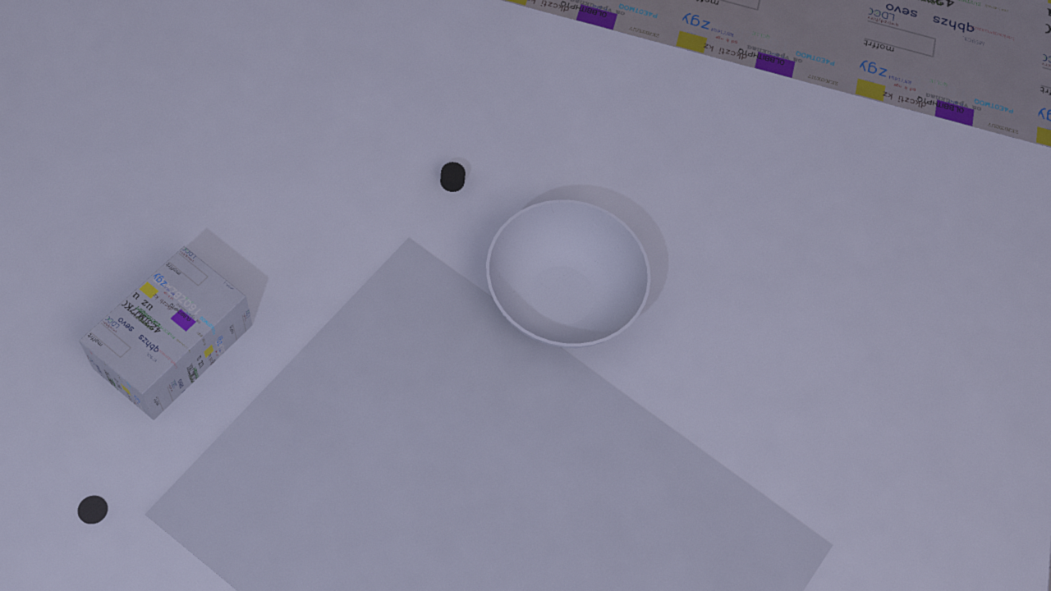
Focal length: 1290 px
### How far does the bowl near (568, 273) lie from the point of view of this shot? Reply in plain English.
The bowl near (568, 273) lies at roughly 1.26 metres from the camera.

### Find the distance between the cap near (452, 176) and the camera. Reply in plain English.
Relative to the camera, the cap near (452, 176) sits at a depth of 1.29 metres.

### How far off is the coin near (92, 510) from whoever took this picture? Reply in plain English.
From the lens, the coin near (92, 510) is about 1.12 metres away.

### What's the camera depth reading for the spot at pixel (550, 208)? Reply in plain English.
The spot at pixel (550, 208) lies at roughly 1.24 metres from the camera.

### Estimate the distance between the camera and the box near (167, 332). Reply in plain English.
From where the picture was taken, the box near (167, 332) is about 1.13 metres away.

### Depth of the spot at pixel (529, 267) from the viewer? Reply in plain English.
The distance from the camera to the spot at pixel (529, 267) is 1.26 metres.

### what depth is the spot at pixel (549, 222) at
Reply in plain English.
Measured from the camera, the spot at pixel (549, 222) is 1.26 metres away.

### Q: distance between the bowl near (568, 273) and the coin near (92, 510)? Reply in plain English.
The estimated distance from the coin near (92, 510) to the bowl near (568, 273) is 0.49 metres.

